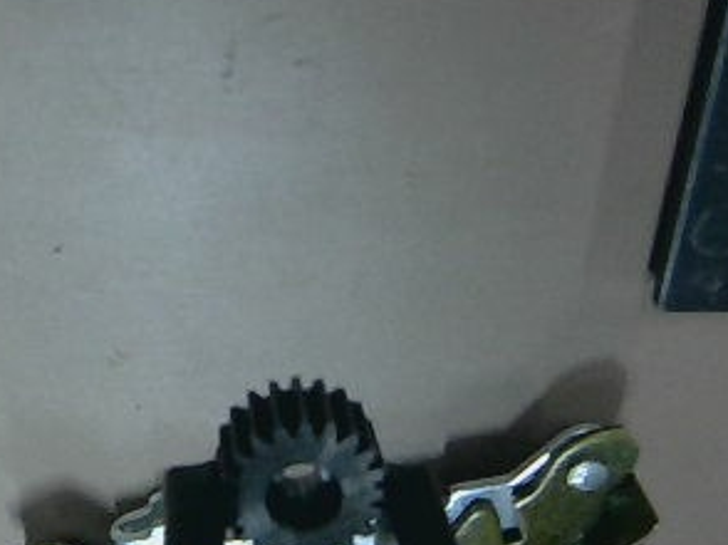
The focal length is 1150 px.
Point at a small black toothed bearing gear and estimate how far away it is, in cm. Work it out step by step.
Position in the image: (298, 449)
Endpoints: (236, 487), (378, 449)
Span in the image = √((378 − 236)² + (487 − 449)²) = 147 px
Real span ≈ 2.0 cm
Distance = focal length × real span / span in the image = 1150 × 2.0 / 147 = 15.6 cm
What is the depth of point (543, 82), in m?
0.237
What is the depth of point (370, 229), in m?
0.253
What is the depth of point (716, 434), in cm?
28.3
